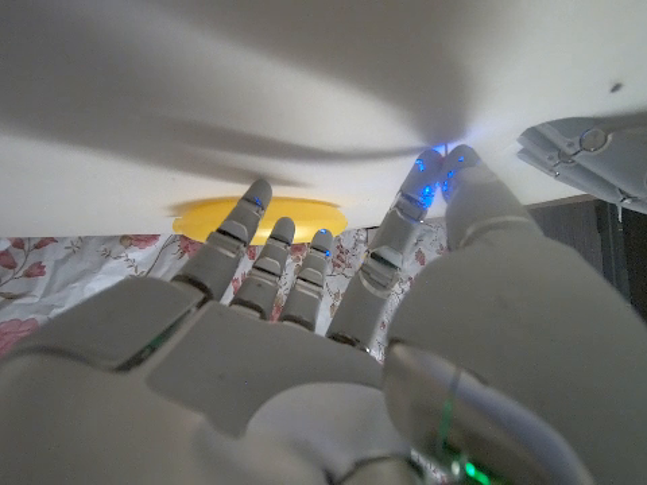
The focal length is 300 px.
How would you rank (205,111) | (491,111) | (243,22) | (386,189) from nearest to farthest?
1. (243,22)
2. (205,111)
3. (491,111)
4. (386,189)

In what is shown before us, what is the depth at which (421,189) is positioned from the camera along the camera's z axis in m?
0.128

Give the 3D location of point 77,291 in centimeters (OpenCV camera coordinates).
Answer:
(-34.6, 6.4, 41.5)

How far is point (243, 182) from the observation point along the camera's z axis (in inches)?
7.50

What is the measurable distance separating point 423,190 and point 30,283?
1.647 feet

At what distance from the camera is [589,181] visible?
151 mm

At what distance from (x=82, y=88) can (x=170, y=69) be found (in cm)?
2.7

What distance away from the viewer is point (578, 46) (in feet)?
0.282

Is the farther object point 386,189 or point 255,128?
point 386,189

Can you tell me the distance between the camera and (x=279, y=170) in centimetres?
17.3

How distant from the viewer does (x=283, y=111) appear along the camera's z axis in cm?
10.6

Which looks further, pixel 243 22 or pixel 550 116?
pixel 550 116

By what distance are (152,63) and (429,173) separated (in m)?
0.105

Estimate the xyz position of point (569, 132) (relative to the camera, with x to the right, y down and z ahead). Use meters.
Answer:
(0.113, -0.047, 0.143)

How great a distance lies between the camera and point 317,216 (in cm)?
26.8

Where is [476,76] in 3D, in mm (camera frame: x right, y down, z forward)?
(47, -47, 96)

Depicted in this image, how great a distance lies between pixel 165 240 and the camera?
1.631ft

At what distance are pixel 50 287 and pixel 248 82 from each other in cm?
47.5

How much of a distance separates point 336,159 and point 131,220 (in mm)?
227

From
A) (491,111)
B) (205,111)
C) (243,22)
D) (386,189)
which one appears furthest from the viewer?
(386,189)

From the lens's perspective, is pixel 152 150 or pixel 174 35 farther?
pixel 152 150

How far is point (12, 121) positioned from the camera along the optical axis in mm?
97

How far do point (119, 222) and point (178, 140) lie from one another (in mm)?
225
